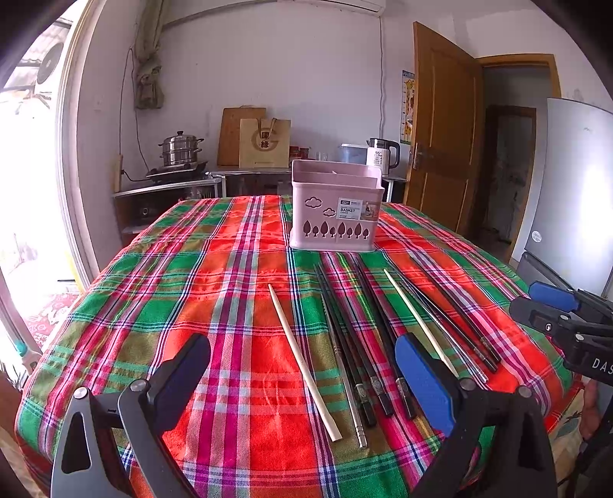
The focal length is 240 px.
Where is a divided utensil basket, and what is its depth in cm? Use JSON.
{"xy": [337, 197], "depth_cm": 34.6}
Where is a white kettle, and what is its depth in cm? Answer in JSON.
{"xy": [377, 154], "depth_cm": 123.1}
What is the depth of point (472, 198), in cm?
156.5
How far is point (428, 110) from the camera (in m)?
1.11
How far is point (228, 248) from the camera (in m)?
0.37
